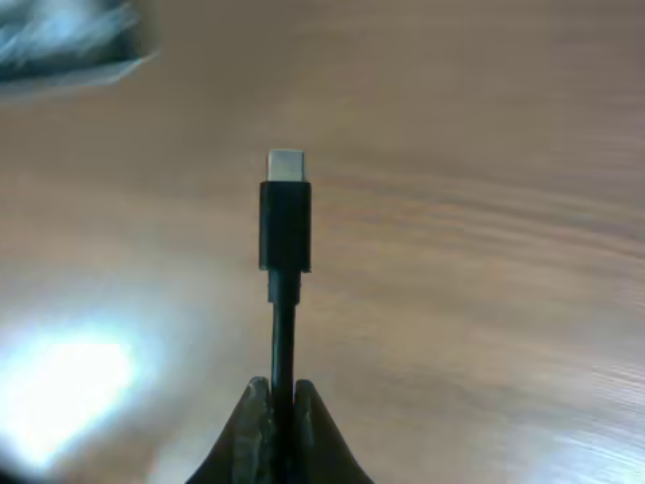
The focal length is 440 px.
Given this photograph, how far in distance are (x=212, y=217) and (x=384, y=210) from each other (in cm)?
14.2

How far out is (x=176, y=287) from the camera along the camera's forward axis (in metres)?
0.368

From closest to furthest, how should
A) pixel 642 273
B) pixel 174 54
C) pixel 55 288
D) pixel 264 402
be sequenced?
1. pixel 264 402
2. pixel 642 273
3. pixel 174 54
4. pixel 55 288

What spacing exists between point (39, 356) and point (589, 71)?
0.519m

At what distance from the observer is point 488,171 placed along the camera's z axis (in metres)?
0.297

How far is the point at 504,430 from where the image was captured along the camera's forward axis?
28.9cm

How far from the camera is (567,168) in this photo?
283 mm

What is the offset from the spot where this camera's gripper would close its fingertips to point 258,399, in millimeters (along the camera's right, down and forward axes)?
(-4, -6, -15)

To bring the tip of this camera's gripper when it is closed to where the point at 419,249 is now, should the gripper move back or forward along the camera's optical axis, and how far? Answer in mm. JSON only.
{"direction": "forward", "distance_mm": 214}

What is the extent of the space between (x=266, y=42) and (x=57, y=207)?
10.34 inches

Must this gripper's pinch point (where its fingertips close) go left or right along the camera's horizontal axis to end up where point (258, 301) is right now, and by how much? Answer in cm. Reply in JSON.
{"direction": "left", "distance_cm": 4.3}

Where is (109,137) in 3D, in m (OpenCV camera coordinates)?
(-0.202, -0.099, 0.397)

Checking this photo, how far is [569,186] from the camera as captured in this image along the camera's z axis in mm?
283

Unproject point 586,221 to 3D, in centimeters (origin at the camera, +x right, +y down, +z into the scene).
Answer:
(16.1, -1.3, 27.9)

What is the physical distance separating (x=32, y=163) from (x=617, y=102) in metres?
0.502

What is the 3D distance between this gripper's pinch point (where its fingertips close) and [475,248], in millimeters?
232

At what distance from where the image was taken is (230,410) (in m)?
0.348

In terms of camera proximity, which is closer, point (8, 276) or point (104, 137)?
point (104, 137)

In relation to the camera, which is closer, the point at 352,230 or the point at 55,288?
the point at 352,230

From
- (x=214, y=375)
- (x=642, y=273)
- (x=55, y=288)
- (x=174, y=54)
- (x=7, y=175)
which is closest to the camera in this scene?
(x=642, y=273)

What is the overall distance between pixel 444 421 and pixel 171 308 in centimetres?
23.2

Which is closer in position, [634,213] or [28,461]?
[634,213]

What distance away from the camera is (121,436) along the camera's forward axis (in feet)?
1.251

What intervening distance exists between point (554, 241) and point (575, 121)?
0.248 feet

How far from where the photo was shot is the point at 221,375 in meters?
0.352

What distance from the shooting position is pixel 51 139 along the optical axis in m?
0.421

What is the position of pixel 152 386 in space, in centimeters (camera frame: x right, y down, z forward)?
(-15.0, 12.7, 37.2)
